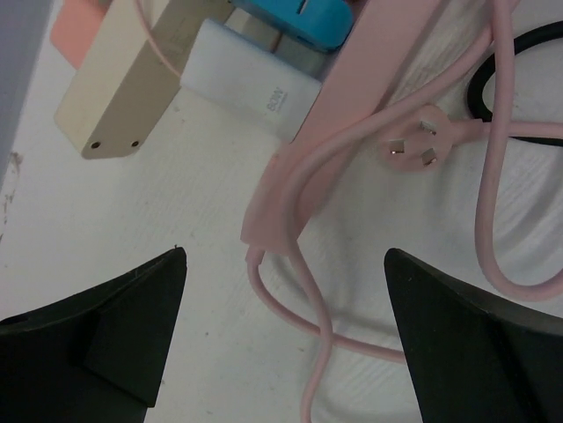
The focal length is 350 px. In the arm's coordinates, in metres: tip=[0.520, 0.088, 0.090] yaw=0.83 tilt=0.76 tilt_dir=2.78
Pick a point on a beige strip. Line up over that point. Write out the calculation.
Beige strip: at (132, 79)
Going straight down, the gripper lands at: (326, 225)
Gap right in the picture: about -0.097 m
Gap up in the picture: about 0.084 m
Picture right, in the arm's axes = (cos(yaw), sin(yaw)) = (cos(0.83), sin(0.83)) = (0.675, 0.738)
Picture up, in the arm's axes = (-sin(yaw), cos(yaw)) = (-0.738, 0.675)
Move = gap right * picture right + gap up * picture up = -0.097 * (0.675, 0.738) + 0.084 * (-0.738, 0.675) = (-0.127, -0.015) m
Target = tip + move = (0.520, 0.088) + (-0.127, -0.015) = (0.393, 0.073) m
Length of the move = sqrt((-0.127)^2 + (-0.015)^2) = 0.128 m
Lined up before moving (within 0.02 m)? 0.128 >= 0.02, so no
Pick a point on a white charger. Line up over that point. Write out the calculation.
White charger: at (250, 79)
Going straight down, the gripper lands at: (326, 225)
Gap right in the picture: about -0.018 m
Gap up in the picture: about 0.076 m
Picture right, in the arm's axes = (cos(yaw), sin(yaw)) = (cos(0.83), sin(0.83)) = (0.675, 0.738)
Picture up, in the arm's axes = (-sin(yaw), cos(yaw)) = (-0.738, 0.675)
Move = gap right * picture right + gap up * picture up = -0.018 * (0.675, 0.738) + 0.076 * (-0.738, 0.675) = (-0.068, 0.038) m
Target = tip + move = (0.520, 0.088) + (-0.068, 0.038) = (0.452, 0.126) m
Length of the move = sqrt((-0.068)^2 + 0.038^2) = 0.078 m
Lined up before moving (within 0.02 m)? 0.078 >= 0.02, so no
